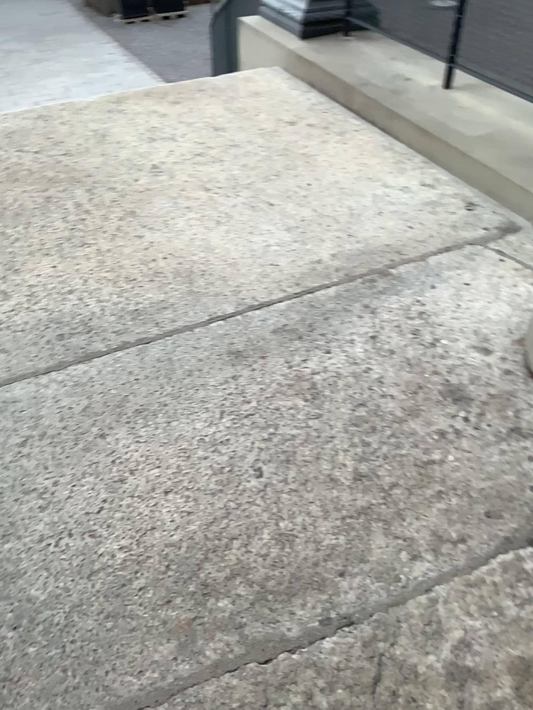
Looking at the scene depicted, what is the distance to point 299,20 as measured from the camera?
418 centimetres

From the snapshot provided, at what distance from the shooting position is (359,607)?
1.42m

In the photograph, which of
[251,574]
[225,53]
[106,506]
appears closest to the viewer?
[251,574]

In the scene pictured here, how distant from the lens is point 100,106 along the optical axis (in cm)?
385

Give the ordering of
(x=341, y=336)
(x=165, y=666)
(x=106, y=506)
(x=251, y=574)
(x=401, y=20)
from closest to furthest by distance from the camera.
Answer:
1. (x=165, y=666)
2. (x=251, y=574)
3. (x=106, y=506)
4. (x=341, y=336)
5. (x=401, y=20)

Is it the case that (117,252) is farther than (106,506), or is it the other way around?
(117,252)

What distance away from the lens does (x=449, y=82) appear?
3.42m

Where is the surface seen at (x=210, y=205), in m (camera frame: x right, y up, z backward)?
(-0.25, 0.68, -2.83)

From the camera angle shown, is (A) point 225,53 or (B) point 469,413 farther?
(A) point 225,53

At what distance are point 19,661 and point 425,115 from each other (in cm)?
296

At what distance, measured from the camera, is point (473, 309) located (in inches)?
87.9

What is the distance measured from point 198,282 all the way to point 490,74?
1945 mm

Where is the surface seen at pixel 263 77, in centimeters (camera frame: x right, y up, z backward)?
(-2, 188, -423)

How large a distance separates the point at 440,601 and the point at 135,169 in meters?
2.49

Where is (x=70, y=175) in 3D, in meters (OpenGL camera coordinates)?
(-0.97, 0.89, -3.10)

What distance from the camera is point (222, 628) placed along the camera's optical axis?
139cm

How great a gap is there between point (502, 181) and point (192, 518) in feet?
6.76

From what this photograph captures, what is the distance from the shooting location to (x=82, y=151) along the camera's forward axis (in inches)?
131

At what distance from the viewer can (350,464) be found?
1.73 meters

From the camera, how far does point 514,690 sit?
1287mm

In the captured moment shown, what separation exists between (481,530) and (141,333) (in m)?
1.23

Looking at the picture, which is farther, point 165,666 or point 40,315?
point 40,315

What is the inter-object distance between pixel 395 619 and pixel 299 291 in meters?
1.25
